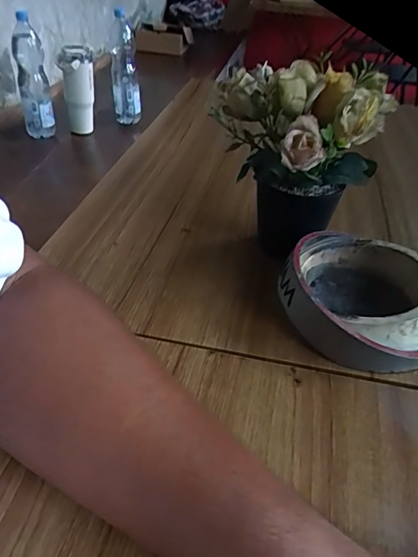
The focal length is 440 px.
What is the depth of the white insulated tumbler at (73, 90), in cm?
139.6
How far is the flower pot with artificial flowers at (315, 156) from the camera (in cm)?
38.9
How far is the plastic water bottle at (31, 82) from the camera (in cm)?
133.6
